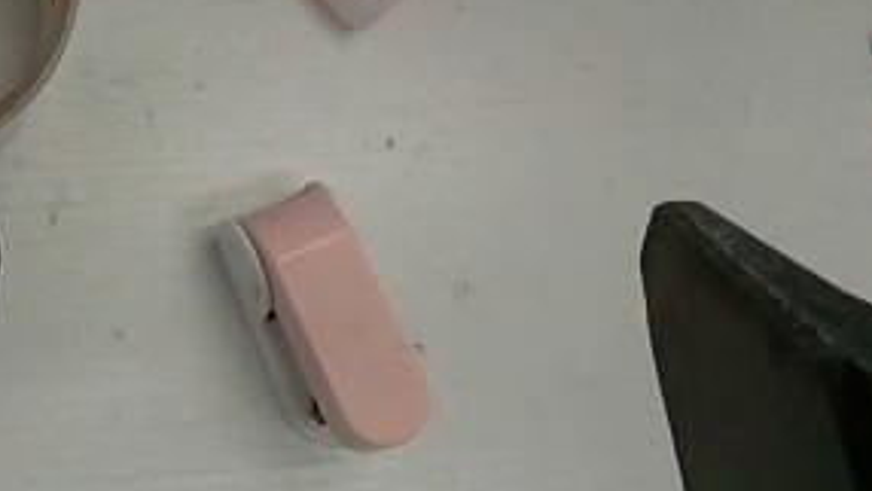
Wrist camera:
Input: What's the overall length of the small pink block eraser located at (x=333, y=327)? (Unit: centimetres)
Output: Roughly 6.2cm.
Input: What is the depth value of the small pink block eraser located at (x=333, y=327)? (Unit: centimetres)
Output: Roughly 27.6cm.
